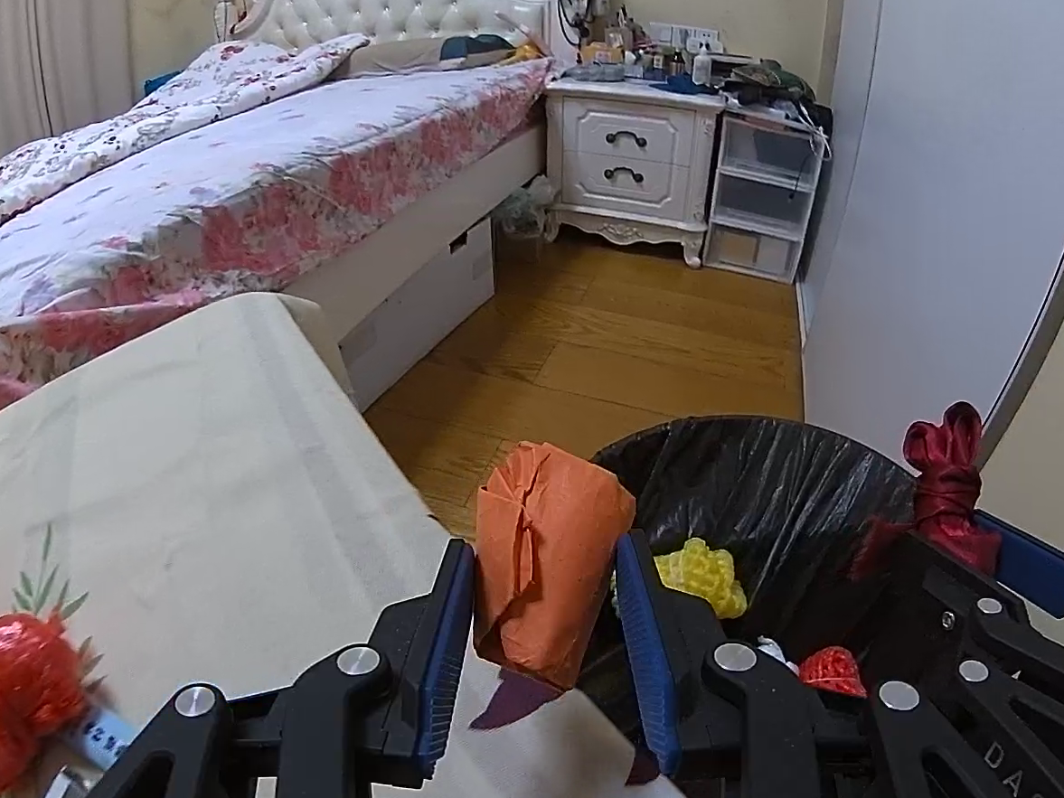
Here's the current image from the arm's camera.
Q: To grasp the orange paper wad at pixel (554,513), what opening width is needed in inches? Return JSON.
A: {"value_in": 1.2}
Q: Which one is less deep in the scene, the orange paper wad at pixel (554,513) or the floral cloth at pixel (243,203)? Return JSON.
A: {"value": "orange paper wad"}
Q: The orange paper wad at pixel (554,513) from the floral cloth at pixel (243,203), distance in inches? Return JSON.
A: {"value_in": 29.4}
